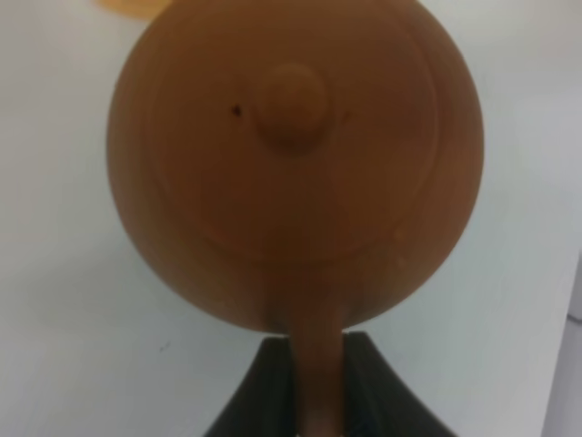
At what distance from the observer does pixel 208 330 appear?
0.254 meters

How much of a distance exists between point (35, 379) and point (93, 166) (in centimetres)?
9.1

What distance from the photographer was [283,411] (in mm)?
89

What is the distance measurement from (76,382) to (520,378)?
293mm

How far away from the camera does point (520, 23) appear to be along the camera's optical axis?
28.6 centimetres

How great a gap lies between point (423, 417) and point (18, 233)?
0.174 metres

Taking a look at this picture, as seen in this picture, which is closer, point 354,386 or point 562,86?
point 354,386

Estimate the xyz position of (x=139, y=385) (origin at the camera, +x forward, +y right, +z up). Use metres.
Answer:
(0.246, -0.067, -0.073)

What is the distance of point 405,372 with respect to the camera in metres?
0.324

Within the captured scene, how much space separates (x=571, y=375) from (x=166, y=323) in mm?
302

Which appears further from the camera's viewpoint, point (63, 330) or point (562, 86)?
point (562, 86)

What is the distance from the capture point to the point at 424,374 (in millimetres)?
332

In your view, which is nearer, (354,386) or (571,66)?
(354,386)

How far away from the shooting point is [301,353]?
10.4 centimetres

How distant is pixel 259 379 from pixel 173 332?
160 mm

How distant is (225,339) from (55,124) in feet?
0.398

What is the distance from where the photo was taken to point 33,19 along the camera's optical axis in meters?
0.187

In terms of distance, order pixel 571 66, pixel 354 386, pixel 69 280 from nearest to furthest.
pixel 354 386, pixel 69 280, pixel 571 66

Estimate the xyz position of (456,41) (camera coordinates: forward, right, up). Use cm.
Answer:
(27.0, 8.2, 8.8)

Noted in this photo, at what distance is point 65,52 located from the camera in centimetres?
19.5

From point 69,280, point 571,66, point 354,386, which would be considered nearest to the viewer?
point 354,386

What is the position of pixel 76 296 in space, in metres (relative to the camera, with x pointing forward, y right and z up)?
(0.222, -0.085, -0.030)

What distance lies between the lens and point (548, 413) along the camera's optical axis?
1.354ft
